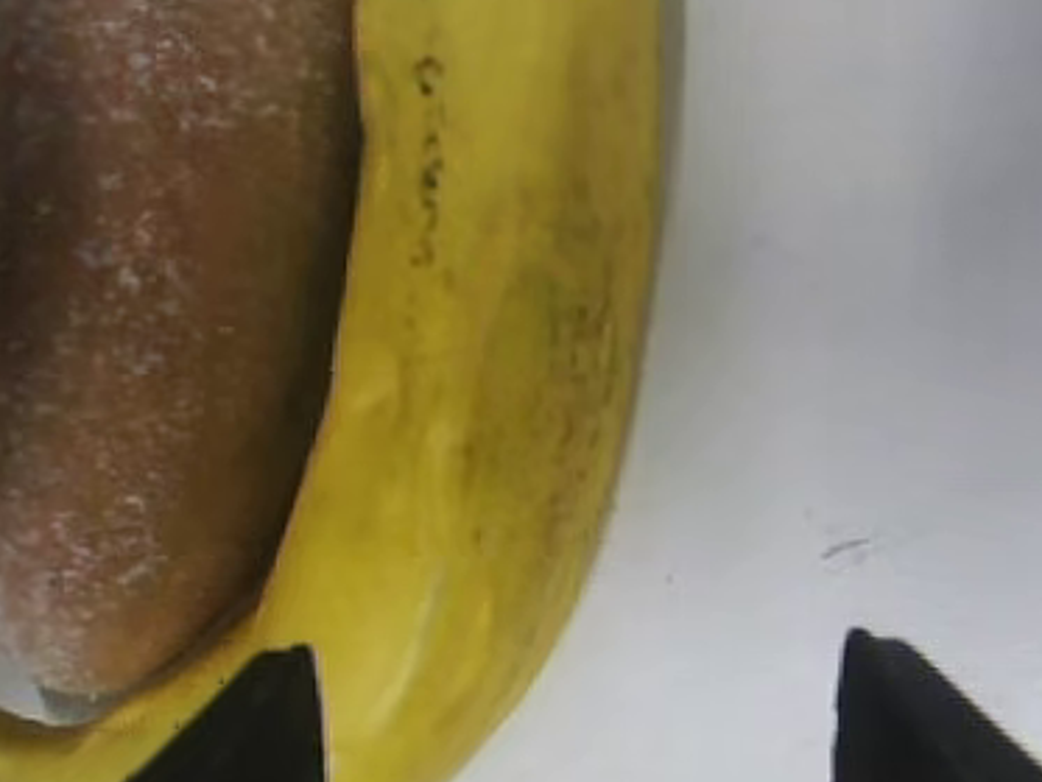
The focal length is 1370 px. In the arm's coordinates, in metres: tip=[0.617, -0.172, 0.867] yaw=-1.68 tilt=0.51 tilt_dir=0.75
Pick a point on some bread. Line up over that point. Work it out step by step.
Bread: pixel (107, 252)
Going straight down, the gripper lands at: (776, 585)
Error right in the image ≈ -0.061 m
Error up in the image ≈ 0.045 m
Image right, in the arm's axes = (cos(yaw), sin(yaw)) = (cos(-1.68), sin(-1.68)) = (-0.109, -0.994)
Image up, in the arm's axes = (-sin(yaw), cos(yaw)) = (0.994, -0.109)
Move = error right × image right + error up × image up = -0.061 × (-0.109, -0.994) + 0.045 × (0.994, -0.109) = (0.051, 0.056) m
Goal = tip + move = (0.617, -0.172) + (0.051, 0.056) = (0.668, -0.116) m
Distance to move = √(0.051² + 0.056²) = 0.076 m
Already lined up (within 0.02 m)? 0.076 ≥ 0.02, so no
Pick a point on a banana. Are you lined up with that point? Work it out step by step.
Banana: pixel (484, 339)
Going straight down, the gripper lands at: (776, 585)
Error right in the image ≈ -0.025 m
Error up in the image ≈ 0.035 m
Image right, in the arm's axes = (cos(yaw), sin(yaw)) = (cos(-1.68), sin(-1.68)) = (-0.109, -0.994)
Image up, in the arm's axes = (-sin(yaw), cos(yaw)) = (0.994, -0.109)
Move = error right × image right + error up × image up = -0.025 × (-0.109, -0.994) + 0.035 × (0.994, -0.109) = (0.038, 0.021) m
Goal = tip + move = (0.617, -0.172) + (0.038, 0.021) = (0.655, -0.151) m
Distance to move = √(0.038² + 0.021²) = 0.043 m
Lined up (within 0.02 m)? 0.043 ≥ 0.02, so no
